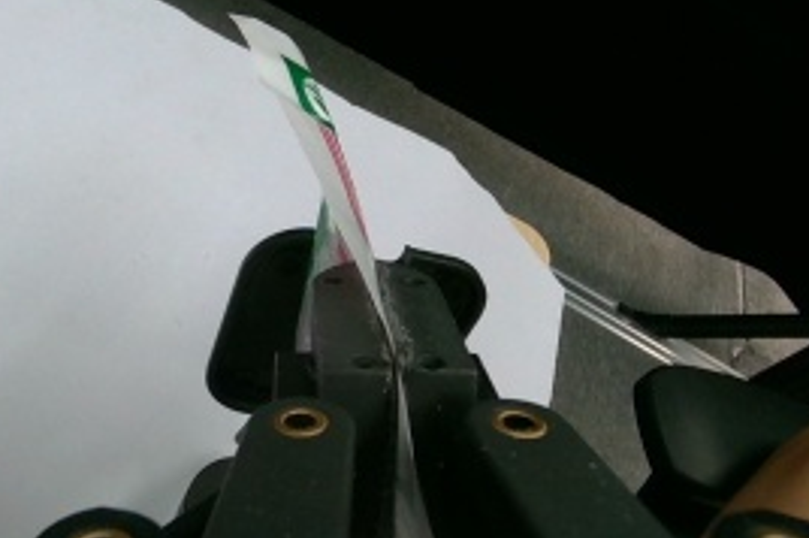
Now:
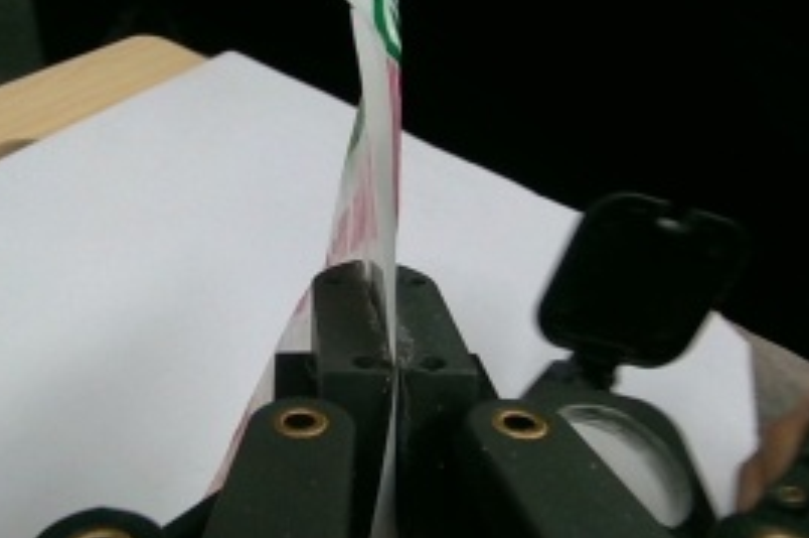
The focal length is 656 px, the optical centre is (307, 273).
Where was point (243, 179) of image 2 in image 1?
out of view
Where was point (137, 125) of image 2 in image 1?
out of view
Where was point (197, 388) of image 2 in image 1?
out of view
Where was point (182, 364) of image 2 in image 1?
out of view
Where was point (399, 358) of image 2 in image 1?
on the gripper
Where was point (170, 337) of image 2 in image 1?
out of view
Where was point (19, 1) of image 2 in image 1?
out of view
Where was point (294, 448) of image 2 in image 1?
on the gripper
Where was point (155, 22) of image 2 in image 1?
out of view
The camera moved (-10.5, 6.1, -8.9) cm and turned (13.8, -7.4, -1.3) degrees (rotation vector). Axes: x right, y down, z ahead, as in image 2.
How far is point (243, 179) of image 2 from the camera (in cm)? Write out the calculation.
Same point in image 1: out of view, so can't triangulate
Depth ≈ 47.8 cm
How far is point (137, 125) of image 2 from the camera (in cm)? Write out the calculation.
Same point in image 1: out of view, so can't triangulate
Depth ≈ 49.8 cm
